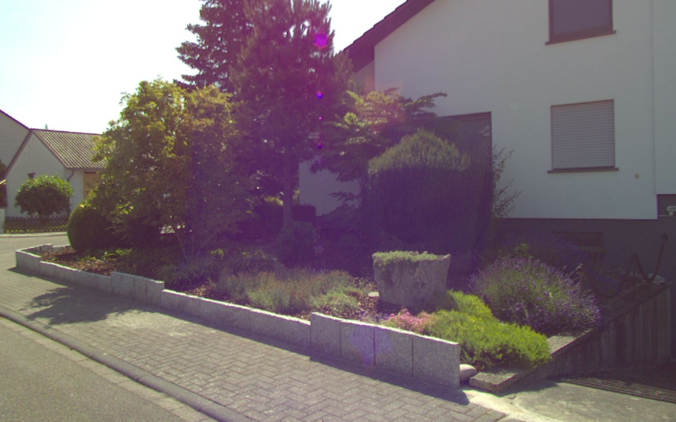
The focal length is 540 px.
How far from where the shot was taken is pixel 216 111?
416 inches

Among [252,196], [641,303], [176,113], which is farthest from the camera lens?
[252,196]

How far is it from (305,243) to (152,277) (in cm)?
284

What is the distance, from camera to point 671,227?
35.8 ft

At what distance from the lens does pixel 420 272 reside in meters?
6.32

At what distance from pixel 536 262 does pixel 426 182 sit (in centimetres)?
221

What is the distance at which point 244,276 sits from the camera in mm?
8331

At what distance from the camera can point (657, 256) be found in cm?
1105

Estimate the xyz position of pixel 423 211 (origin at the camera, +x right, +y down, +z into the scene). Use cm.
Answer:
(135, 1, 867)

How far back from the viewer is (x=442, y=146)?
30.3 feet

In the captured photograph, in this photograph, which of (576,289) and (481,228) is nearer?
(576,289)

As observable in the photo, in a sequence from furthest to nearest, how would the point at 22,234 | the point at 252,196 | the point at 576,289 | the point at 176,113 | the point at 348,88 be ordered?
the point at 22,234 > the point at 348,88 > the point at 252,196 > the point at 176,113 > the point at 576,289

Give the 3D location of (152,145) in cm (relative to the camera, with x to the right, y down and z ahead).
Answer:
(-349, -120, 1000)

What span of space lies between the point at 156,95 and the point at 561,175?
337 inches

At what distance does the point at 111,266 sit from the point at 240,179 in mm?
2950

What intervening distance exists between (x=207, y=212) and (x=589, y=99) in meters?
8.19

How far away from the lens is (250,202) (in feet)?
36.9

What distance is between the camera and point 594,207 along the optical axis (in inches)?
455

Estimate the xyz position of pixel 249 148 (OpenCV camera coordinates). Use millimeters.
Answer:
(-1820, -1254, 11039)

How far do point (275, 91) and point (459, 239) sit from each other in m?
5.36

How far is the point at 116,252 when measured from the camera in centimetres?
1165

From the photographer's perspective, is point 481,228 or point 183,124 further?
point 183,124

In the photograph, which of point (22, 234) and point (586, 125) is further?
point (22, 234)
